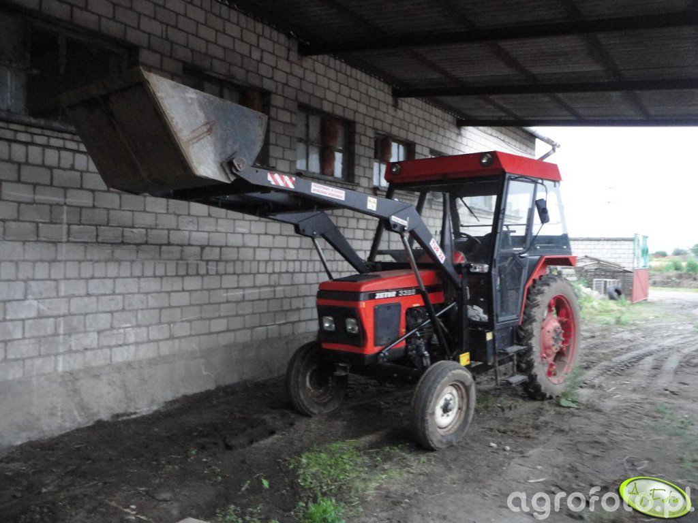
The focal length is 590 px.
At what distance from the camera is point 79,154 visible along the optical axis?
525 centimetres

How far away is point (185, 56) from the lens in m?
6.16

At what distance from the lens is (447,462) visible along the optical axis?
4.54m

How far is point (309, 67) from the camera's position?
7801mm

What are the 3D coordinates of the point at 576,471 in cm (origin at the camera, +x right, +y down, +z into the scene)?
(169, 157, 437)

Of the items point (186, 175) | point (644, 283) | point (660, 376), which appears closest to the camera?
point (186, 175)

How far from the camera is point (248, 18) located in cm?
689

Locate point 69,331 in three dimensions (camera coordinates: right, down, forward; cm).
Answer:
(-245, 61, 515)

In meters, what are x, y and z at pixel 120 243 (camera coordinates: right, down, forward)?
(-2.17, -0.17, 5.55)

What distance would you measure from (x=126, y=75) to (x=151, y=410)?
11.5 feet

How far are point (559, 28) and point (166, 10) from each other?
420cm

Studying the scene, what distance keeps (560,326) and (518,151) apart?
29.0 ft

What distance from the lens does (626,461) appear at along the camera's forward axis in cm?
456

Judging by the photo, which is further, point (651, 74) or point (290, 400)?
point (651, 74)

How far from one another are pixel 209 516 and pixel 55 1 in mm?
4337

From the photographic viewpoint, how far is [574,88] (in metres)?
8.62

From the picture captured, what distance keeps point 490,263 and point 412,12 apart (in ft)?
10.7

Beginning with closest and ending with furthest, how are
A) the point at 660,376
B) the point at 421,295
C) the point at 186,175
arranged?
the point at 186,175
the point at 421,295
the point at 660,376

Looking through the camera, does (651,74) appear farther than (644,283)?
No

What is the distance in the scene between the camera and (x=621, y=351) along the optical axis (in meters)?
9.34

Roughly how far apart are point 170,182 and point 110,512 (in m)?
2.09

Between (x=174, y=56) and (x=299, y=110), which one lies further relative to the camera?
(x=299, y=110)

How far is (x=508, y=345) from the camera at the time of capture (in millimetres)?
5809
